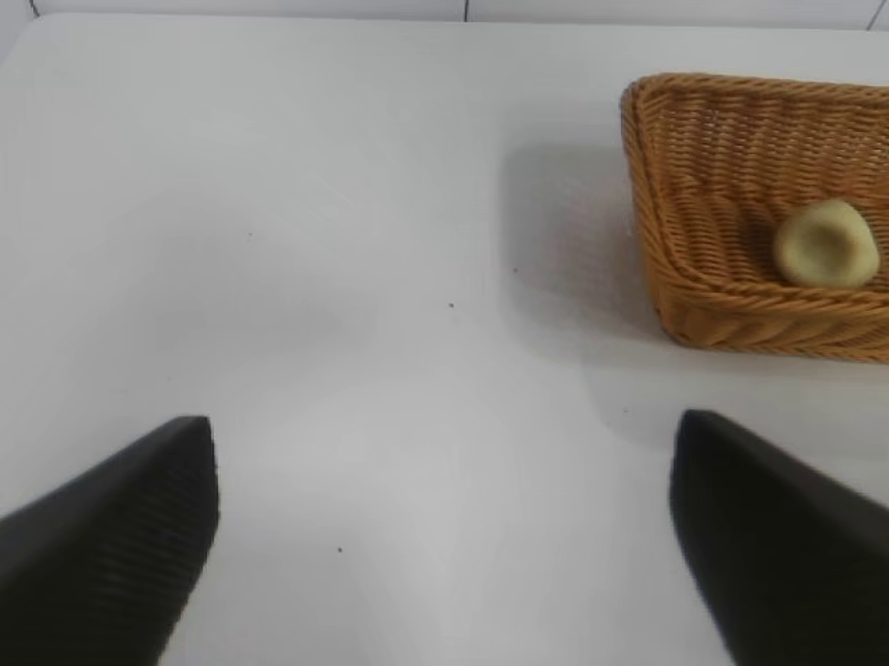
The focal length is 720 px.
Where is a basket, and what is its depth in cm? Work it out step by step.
Location: (727, 151)
Edge pixels: (755, 79), (755, 351)
Size in the image = 351 - 79 = 272 px
Physical size: about 17.9 cm
Distance from the camera = focal length * physical size / size in the image = 720 * 17.9 / 272 = 47.4 cm
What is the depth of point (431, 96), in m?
0.589
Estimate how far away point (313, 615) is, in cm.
34.0
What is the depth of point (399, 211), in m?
0.508
